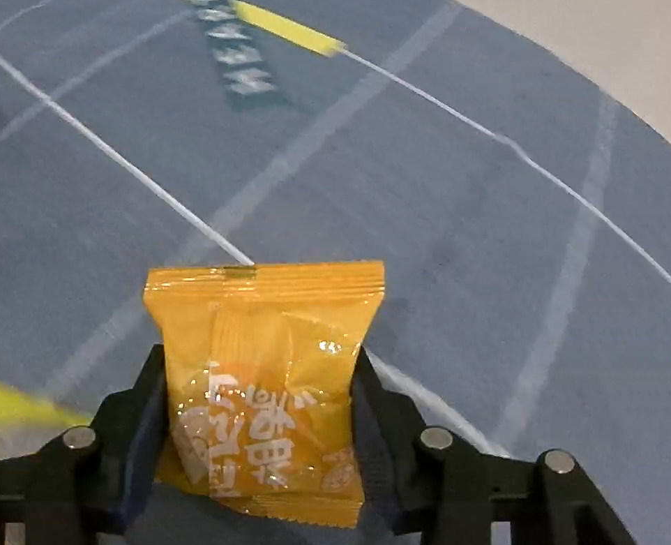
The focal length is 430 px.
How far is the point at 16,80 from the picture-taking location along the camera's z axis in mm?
166

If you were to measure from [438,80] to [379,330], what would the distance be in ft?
0.45

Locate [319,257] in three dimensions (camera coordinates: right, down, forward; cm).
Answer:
(-0.5, -0.5, 14.2)

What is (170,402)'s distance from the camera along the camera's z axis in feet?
0.30

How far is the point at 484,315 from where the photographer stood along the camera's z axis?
141 millimetres

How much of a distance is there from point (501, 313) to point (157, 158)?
141 mm

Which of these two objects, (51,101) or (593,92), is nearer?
(51,101)

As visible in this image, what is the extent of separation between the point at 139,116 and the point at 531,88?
207mm

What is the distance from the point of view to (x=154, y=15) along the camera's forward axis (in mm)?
202

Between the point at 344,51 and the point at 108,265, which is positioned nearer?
the point at 108,265

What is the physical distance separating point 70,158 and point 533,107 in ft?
0.75

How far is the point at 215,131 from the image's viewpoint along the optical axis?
162mm

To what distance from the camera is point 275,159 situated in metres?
0.16

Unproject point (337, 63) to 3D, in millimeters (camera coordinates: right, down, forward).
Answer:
(4, -102, 194)

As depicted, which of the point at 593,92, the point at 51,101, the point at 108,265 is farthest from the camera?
the point at 593,92

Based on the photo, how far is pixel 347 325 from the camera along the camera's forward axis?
0.11 m

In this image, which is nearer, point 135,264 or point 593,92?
point 135,264

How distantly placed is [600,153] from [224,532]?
238 millimetres

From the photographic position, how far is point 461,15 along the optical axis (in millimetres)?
238

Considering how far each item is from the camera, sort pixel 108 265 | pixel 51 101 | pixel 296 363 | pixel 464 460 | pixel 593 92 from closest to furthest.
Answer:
pixel 464 460, pixel 296 363, pixel 108 265, pixel 51 101, pixel 593 92

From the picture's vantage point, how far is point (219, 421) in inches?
3.53

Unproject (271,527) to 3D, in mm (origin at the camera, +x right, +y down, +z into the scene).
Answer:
(-14, 70, 102)

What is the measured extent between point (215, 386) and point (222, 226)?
6.6 cm
